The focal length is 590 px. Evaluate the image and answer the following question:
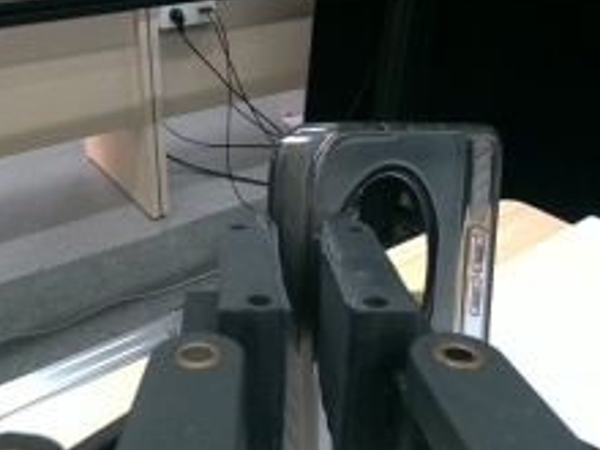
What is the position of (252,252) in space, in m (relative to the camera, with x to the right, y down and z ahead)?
(-0.008, 0.004, 0.095)

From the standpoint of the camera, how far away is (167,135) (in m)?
2.36

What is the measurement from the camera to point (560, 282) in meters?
0.57

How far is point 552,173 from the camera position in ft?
4.26

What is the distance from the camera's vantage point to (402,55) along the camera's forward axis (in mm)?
1443

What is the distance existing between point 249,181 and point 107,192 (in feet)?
1.62

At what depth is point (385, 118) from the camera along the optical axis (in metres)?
1.54

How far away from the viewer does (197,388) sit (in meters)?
0.06

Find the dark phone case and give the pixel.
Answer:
(388, 222)

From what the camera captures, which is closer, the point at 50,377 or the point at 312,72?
the point at 50,377

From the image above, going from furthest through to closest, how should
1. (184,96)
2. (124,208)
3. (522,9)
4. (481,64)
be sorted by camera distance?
(124,208), (184,96), (481,64), (522,9)

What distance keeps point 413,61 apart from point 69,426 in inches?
49.10

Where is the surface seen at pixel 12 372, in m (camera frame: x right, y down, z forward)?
(-0.662, 0.339, 1.301)

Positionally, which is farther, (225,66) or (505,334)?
(225,66)

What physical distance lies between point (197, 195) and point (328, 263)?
1.94 m

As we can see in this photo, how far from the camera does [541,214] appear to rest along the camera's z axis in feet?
2.32

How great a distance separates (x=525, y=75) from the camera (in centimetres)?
127.8

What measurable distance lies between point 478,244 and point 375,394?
0.06 m
